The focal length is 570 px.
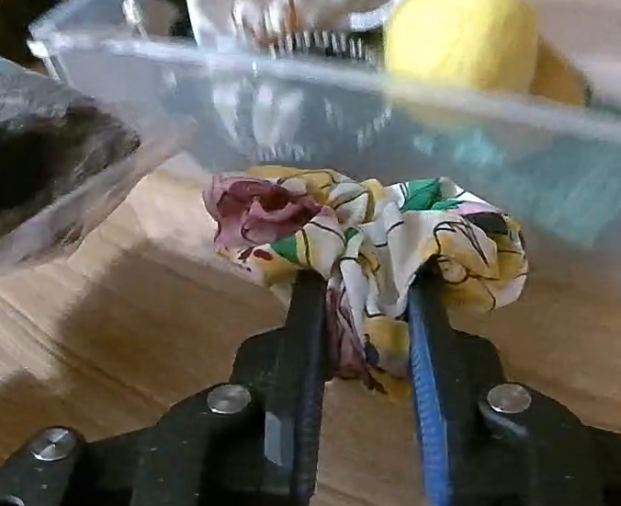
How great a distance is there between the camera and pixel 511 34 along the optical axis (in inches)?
5.43

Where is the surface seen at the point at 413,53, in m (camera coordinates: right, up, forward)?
(0.028, 0.054, 0.147)

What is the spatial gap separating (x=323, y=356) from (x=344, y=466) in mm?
68

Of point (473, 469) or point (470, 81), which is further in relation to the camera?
point (470, 81)

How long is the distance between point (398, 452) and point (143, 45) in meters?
0.156

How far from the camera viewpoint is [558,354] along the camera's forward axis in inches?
6.46

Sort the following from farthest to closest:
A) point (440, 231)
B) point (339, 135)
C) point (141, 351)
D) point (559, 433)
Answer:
1. point (141, 351)
2. point (339, 135)
3. point (440, 231)
4. point (559, 433)

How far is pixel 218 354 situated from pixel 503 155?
0.364 ft

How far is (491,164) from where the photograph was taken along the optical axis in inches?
5.89

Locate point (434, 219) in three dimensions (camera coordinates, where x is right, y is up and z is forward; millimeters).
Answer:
(28, 7, 126)

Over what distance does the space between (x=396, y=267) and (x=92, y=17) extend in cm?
19.2

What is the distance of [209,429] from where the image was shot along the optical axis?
0.254 feet

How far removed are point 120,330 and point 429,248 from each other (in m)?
0.128

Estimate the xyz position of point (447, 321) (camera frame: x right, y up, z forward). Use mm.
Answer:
(25, -13, 103)

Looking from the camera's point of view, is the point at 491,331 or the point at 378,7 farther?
the point at 378,7

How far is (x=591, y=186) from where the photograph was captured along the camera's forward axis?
5.45 inches

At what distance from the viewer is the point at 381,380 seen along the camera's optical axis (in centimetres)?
12.1

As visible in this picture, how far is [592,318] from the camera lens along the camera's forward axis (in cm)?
16.9

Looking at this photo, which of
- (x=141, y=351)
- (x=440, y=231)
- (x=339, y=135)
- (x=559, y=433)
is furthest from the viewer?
(x=141, y=351)

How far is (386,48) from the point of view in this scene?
156 millimetres

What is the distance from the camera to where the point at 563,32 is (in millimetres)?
256

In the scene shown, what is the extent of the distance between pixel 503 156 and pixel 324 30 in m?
0.099

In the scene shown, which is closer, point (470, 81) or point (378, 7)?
point (470, 81)
